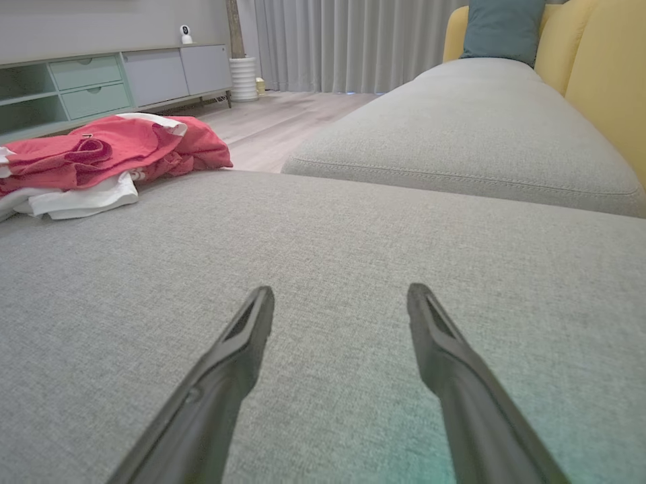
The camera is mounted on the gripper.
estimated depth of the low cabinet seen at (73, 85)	1.874 metres
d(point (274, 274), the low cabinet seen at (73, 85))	2.319 metres
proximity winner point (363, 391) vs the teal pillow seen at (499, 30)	point (363, 391)
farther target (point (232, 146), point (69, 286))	point (232, 146)
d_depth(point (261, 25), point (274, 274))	3.497 metres
